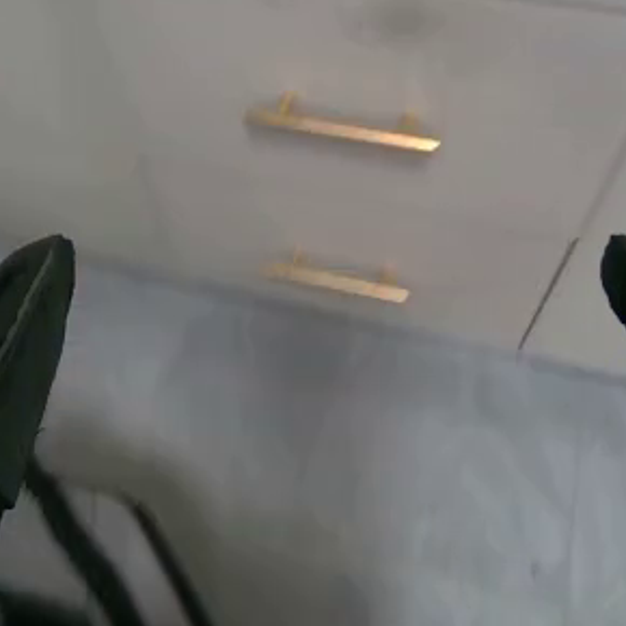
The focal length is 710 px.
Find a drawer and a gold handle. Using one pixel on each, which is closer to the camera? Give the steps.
Drawer: at (521, 78), depth ≈ 46.9 cm
Gold handle: at (402, 139), depth ≈ 52.7 cm
Depths: 46.9 < 52.7
Closer: drawer
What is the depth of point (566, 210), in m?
0.556
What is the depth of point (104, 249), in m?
0.845
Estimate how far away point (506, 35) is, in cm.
44.6
